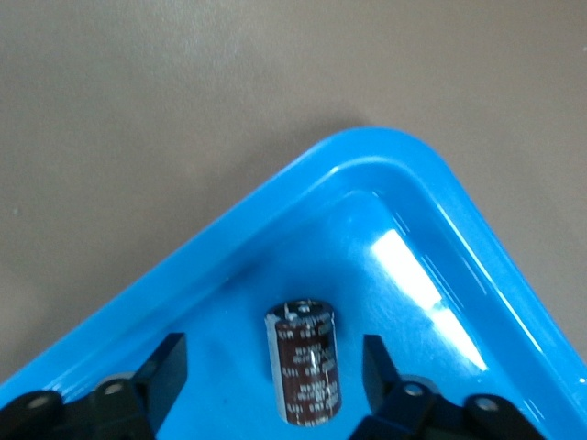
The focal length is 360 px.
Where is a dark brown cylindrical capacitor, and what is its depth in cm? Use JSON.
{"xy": [300, 325], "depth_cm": 14.4}
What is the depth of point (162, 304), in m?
0.139
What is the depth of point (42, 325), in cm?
17.4
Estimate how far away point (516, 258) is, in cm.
17.0
